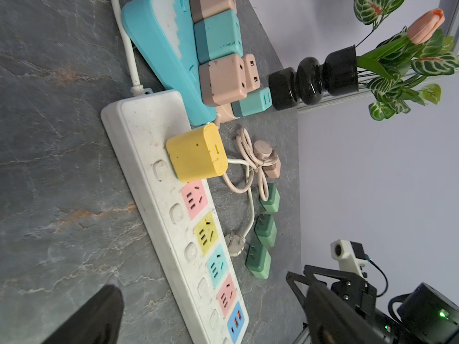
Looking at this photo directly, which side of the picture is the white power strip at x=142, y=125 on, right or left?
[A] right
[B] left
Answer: [B] left
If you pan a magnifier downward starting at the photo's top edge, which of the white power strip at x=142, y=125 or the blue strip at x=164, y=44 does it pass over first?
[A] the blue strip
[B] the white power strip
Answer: [A] the blue strip
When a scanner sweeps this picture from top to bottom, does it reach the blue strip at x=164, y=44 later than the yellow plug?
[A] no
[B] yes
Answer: [A] no
